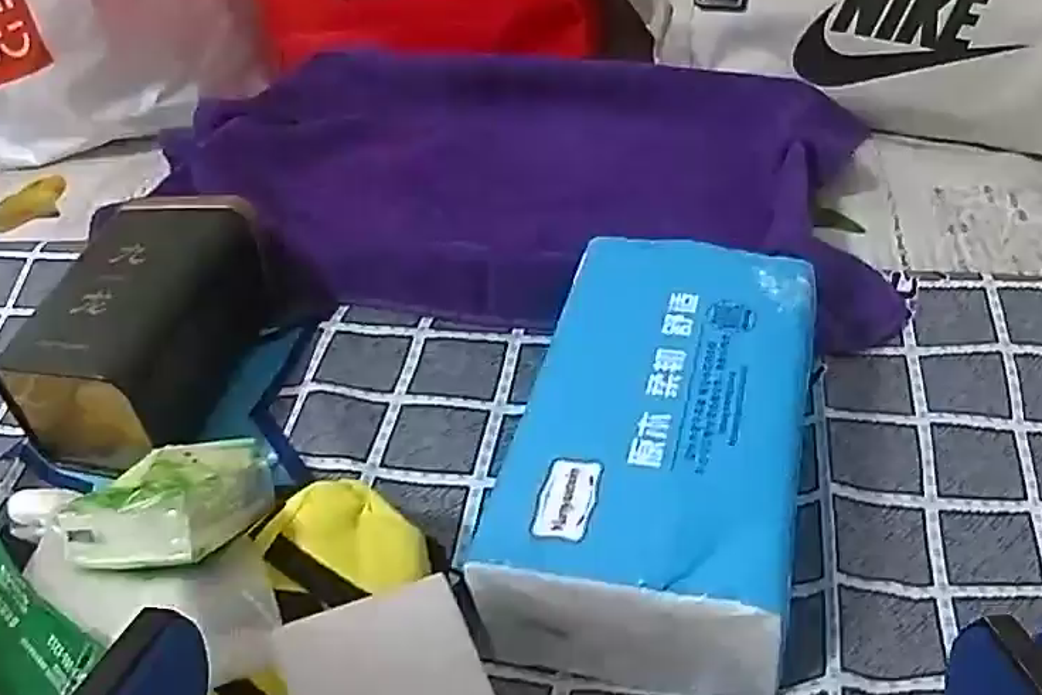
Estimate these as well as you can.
After swapping the positions of the blue tissue pack near (633, 544) and the grey Nike pouch near (949, 7) in an editor, which side of the blue tissue pack near (633, 544) is the grey Nike pouch near (949, 7) on, left or right? -> left
Excluding the object nearer the left edge of the view, which one remains, the blue tissue pack near (633, 544) or the grey Nike pouch near (949, 7)? -> the grey Nike pouch
Using the usual image convention with the origin at the top-left corner, which has a smaller row index: the blue tissue pack near (633, 544) or the grey Nike pouch near (949, 7)? -> the grey Nike pouch
